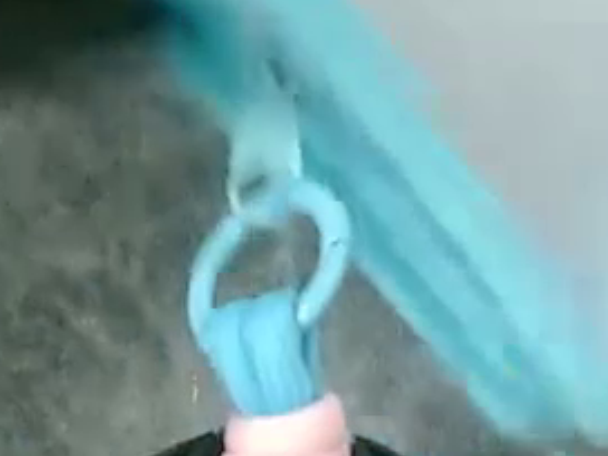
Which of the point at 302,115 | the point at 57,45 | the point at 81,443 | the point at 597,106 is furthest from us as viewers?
the point at 597,106

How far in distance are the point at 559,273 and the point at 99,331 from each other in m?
0.105

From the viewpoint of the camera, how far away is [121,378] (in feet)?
0.704

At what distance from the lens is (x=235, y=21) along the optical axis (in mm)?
143

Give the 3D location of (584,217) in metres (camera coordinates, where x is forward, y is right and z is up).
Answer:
(0.236, 0.066, 0.002)

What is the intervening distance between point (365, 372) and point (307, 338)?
0.320 ft

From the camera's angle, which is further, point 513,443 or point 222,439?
point 513,443

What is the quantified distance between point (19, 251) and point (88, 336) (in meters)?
0.023

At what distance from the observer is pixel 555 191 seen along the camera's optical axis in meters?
0.236

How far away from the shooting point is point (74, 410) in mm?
212

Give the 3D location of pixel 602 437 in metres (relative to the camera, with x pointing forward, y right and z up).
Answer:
(0.227, 0.069, -0.048)

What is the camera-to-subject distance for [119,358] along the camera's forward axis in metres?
0.216

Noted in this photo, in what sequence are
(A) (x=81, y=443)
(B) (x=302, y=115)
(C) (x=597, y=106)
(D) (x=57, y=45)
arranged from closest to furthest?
(D) (x=57, y=45) → (B) (x=302, y=115) → (A) (x=81, y=443) → (C) (x=597, y=106)

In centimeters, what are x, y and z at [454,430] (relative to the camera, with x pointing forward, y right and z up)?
(22.2, 3.4, -4.5)

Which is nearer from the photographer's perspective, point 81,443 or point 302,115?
point 302,115

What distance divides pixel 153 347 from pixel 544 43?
0.119 metres

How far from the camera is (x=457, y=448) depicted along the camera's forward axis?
0.724ft

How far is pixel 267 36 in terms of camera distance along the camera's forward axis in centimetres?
14.3

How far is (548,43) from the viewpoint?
0.812 ft

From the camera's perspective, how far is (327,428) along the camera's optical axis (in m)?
0.123

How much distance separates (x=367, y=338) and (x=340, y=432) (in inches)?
3.89

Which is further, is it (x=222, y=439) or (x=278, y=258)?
(x=278, y=258)

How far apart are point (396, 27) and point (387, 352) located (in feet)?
0.253
